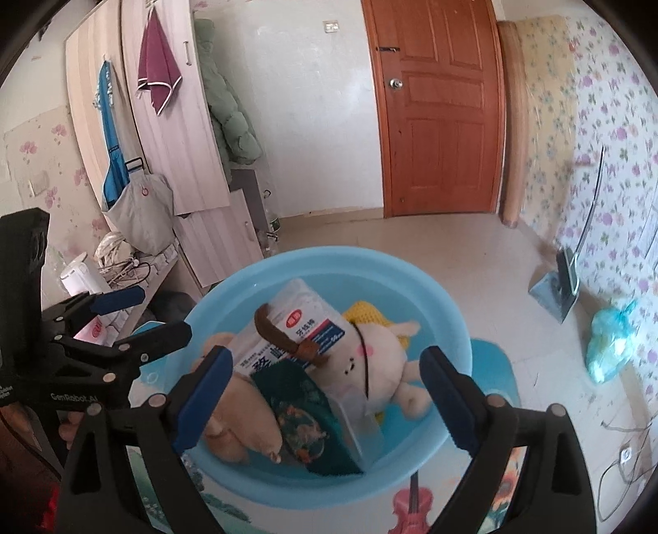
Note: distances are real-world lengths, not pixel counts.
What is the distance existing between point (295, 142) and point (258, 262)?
4.329 ft

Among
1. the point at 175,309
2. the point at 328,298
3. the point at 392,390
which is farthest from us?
the point at 175,309

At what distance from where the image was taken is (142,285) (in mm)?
703

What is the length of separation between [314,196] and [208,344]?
59.21 inches

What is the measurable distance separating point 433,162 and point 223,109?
124.3cm

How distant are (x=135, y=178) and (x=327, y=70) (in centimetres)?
111.7

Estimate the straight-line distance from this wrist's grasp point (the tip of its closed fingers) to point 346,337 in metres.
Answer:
0.058

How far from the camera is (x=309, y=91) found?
3.718 feet

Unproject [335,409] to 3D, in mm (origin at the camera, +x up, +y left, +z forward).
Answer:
(-72, -5, 124)

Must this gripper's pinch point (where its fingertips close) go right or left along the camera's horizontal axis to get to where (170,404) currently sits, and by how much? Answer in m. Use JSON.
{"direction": "left", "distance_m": 0.053}

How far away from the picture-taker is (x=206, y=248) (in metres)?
1.029

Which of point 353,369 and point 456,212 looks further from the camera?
point 456,212

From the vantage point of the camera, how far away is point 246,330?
6.41 inches

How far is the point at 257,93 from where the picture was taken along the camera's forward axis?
112.5cm

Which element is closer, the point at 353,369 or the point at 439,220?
the point at 353,369

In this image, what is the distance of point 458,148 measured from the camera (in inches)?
50.92

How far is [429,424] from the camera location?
0.126 meters

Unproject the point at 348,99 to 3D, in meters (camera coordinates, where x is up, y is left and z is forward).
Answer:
(1.001, -0.126, 1.164)

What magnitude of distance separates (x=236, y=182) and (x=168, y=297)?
672 mm

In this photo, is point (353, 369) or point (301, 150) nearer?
point (353, 369)

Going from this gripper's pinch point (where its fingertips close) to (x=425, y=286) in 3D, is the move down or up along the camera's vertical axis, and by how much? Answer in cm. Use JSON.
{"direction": "up", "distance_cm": 2.8}

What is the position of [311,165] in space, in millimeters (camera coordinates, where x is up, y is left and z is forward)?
(680, 90, 1436)

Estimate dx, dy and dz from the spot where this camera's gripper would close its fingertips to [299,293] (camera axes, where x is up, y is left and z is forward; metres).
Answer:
(0.027, 0.017, 0.023)

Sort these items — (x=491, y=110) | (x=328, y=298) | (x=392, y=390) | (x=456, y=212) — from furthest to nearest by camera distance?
(x=456, y=212) → (x=491, y=110) → (x=328, y=298) → (x=392, y=390)

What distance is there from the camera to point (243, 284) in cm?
26.9

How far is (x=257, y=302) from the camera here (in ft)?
0.906

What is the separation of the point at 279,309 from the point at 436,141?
1.583 metres
